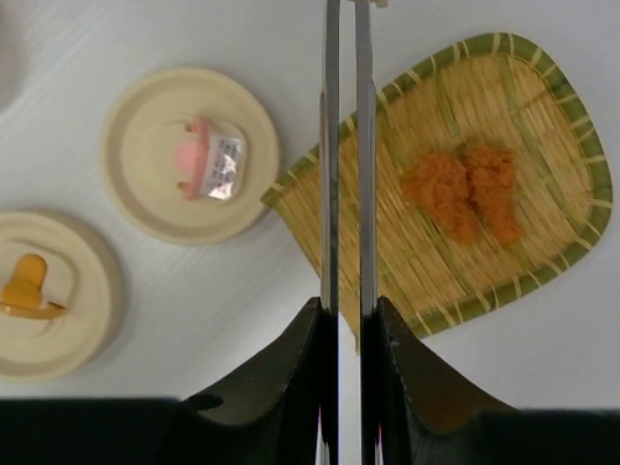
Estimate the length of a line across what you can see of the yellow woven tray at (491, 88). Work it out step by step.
Actual span: about 16.7 cm
Opposite edges: (427, 59), (521, 295)
Span in pixels = sqrt((521 - 427)^2 + (295 - 59)^2) = 254 px
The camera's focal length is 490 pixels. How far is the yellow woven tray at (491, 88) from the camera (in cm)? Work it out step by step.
Depth = focal length * actual span / span in pixels = 490 * 16.7 / 254 = 32.2 cm
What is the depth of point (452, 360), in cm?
36.3
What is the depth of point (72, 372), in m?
0.34
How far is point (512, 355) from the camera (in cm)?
36.7
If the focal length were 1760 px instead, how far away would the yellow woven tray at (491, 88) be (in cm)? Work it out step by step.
Depth = focal length * actual span / span in pixels = 1760 * 16.7 / 254 = 115.7 cm
